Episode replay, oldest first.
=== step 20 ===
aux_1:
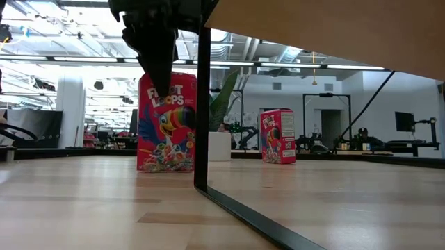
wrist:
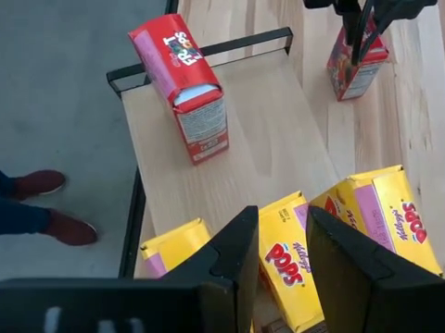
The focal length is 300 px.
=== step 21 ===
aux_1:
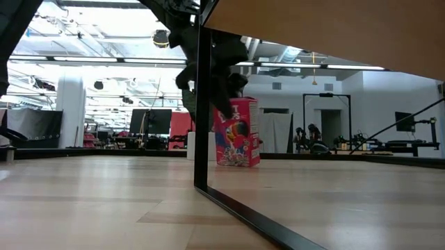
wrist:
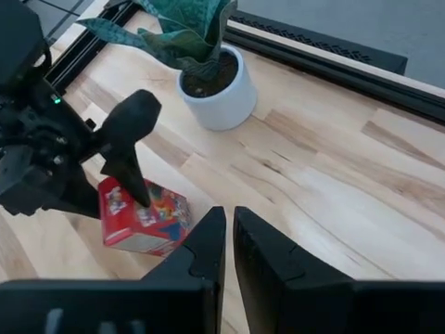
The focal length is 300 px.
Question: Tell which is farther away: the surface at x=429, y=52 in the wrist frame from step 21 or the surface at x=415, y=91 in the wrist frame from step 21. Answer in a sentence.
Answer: It's the surface at x=429, y=52 in the wrist frame from step 21.

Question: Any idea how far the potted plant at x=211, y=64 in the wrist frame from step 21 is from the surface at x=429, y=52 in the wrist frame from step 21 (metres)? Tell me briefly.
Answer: Straight line: 1.315 m.

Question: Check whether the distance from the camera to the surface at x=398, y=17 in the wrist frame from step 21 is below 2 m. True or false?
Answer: true

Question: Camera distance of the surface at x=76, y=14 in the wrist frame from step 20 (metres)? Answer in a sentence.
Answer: I'd estimate 1.674 m.

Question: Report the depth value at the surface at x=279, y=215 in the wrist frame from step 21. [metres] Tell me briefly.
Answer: Estimated at 0.366 m.

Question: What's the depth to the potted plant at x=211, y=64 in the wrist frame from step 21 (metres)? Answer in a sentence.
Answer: It's roughly 0.374 m from the lens.

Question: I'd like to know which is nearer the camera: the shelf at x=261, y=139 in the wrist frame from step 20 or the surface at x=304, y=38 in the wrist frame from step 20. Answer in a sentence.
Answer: The closer one is the shelf at x=261, y=139 in the wrist frame from step 20.

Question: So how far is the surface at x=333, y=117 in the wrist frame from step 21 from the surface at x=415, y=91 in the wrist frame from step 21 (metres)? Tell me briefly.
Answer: approx 0.093 m

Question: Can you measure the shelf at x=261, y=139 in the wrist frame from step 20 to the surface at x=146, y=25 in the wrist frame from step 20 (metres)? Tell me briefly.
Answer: roughly 0.158 m

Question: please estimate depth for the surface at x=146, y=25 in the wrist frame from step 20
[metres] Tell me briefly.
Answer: 0.211 m or so.

